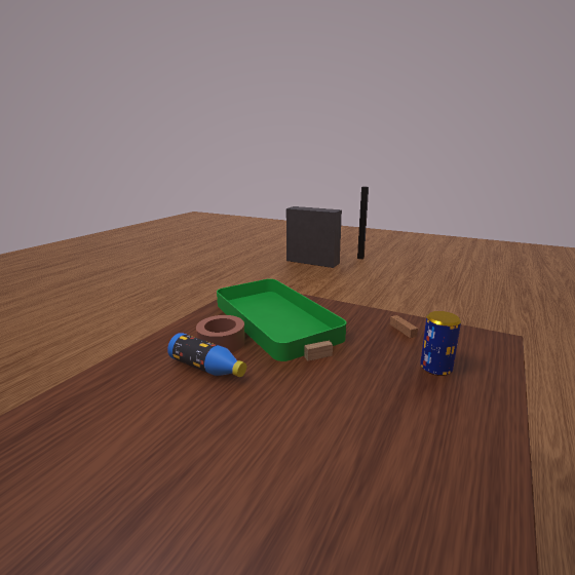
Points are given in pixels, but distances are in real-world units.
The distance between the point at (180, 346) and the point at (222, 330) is 161 mm.
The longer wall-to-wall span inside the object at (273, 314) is 388 mm.
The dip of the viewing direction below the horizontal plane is 21°.
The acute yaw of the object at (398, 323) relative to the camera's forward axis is 22°.
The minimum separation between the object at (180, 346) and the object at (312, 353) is 144 mm.
